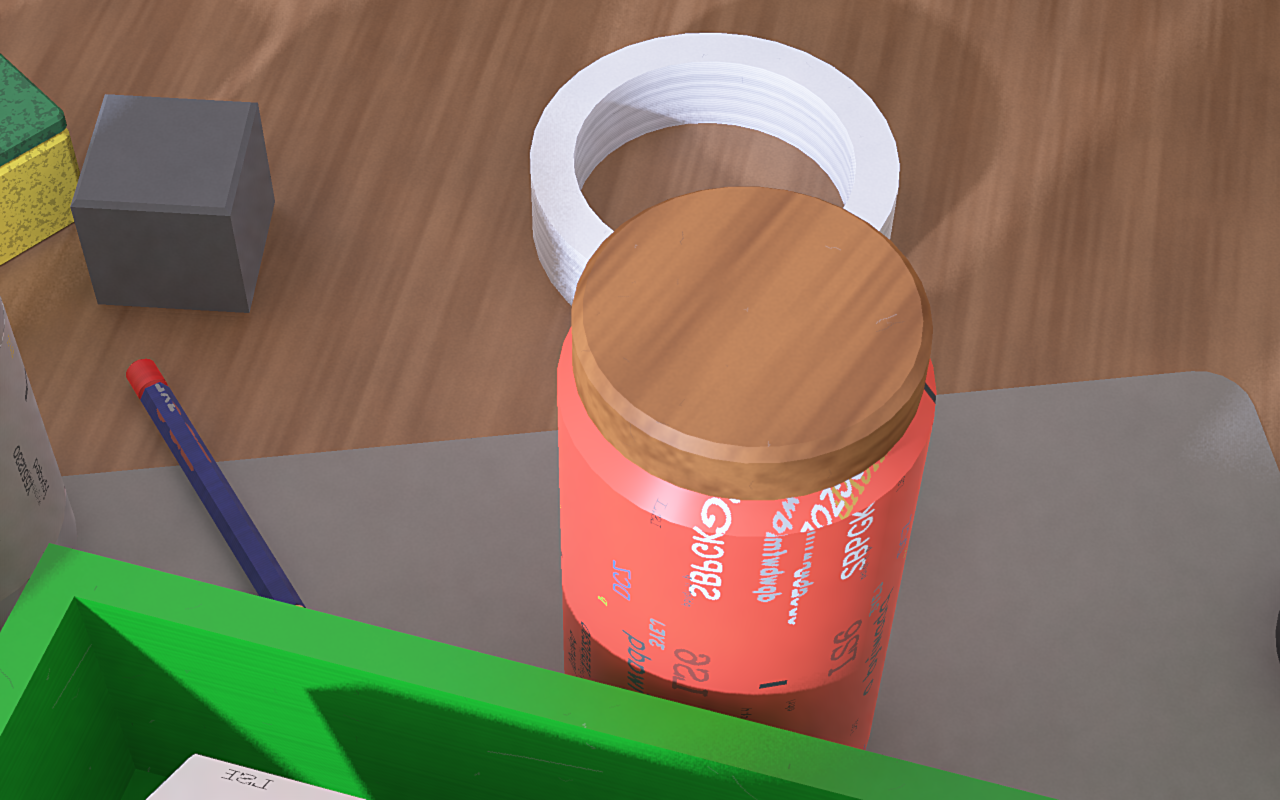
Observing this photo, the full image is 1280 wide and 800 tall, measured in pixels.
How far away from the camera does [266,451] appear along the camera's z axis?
1.784 feet

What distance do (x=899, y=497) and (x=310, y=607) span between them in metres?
0.180

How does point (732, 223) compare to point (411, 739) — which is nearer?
point (732, 223)

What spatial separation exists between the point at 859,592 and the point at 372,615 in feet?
0.498

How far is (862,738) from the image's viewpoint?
1.546 feet

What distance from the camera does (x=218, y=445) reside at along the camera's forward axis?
0.545 metres

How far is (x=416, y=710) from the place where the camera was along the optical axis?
42.5 cm

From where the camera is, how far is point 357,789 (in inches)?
18.12

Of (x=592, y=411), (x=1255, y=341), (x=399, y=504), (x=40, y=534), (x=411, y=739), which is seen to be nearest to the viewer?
(x=592, y=411)

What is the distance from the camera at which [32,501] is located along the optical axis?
0.489 metres

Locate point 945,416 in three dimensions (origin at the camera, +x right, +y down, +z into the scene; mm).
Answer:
(79, 4, 553)

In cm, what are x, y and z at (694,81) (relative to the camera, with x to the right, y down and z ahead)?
(1.5, -9.0, 60.5)

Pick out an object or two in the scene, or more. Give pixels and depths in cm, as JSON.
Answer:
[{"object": "jar", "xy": [742, 457], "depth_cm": 36.5}, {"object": "block", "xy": [175, 203], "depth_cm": 54.0}]

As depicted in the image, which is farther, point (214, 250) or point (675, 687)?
point (214, 250)

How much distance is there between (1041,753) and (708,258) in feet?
0.554

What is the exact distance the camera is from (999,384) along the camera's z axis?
56.1cm

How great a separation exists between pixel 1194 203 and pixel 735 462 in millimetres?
283

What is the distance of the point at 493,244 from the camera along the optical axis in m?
0.588
